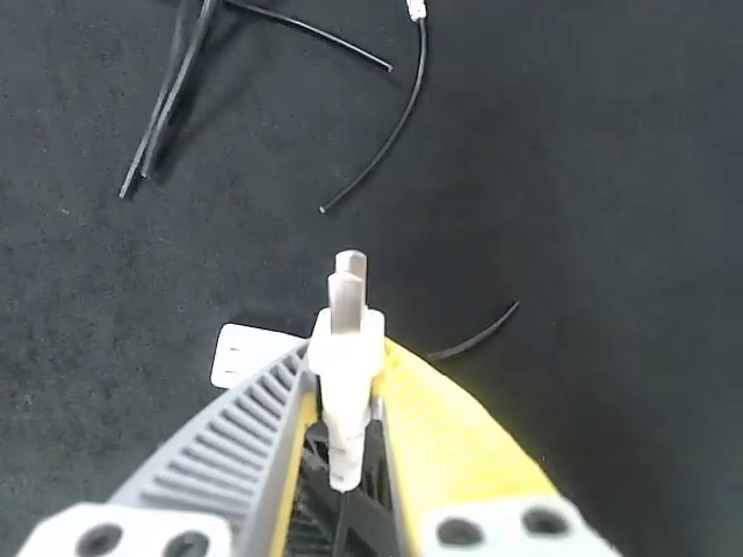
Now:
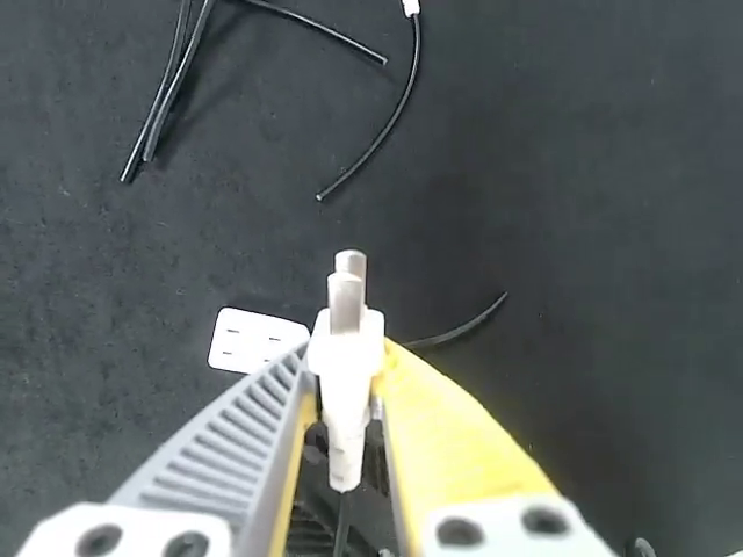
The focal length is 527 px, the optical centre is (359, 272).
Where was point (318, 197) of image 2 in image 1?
[322, 210]
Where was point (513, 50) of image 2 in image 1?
[524, 52]
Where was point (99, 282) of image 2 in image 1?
[100, 301]
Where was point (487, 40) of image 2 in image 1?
[496, 41]
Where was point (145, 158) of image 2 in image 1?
[144, 173]
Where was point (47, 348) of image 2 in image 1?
[48, 368]
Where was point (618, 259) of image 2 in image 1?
[634, 267]
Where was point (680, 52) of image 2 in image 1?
[699, 50]
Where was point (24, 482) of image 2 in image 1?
[29, 503]
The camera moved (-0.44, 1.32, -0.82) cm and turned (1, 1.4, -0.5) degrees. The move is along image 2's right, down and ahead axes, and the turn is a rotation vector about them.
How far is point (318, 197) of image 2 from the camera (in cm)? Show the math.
In image 1: (322, 210)
Lens distortion: small
With the camera's turn undone = (322, 210) rotated by (-1, -1.4, 0.5) degrees = (310, 219)
Shift in y = 219 - 197 = 22 px
Pixels from centre = 219 - 272 = -53 px
Depth = (focal length · move down - pixels from centre · move ahead) / shift = (527 · 1.32 - (-53) · (-0.82)) / 22 = (695.64 - 43.46) / 22 = 652.18 / 22 = 29.6 cm
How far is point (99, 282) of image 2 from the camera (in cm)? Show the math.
In image 1: (100, 301)
Lens distortion: small
With the camera's turn undone = (100, 301) rotated by (-1, -1.4, 0.5) degrees = (83, 308)
Shift in y = 308 - 282 = 26 px
Pixels from centre = 308 - 272 = 36 px
Depth = (focal length · move down - pixels from centre · move ahead) / shift = (527 · 1.32 - 36 · (-0.82)) / 26 = (695.64 - (-29.52)) / 26 = 725.16 / 26 = 27.9 cm
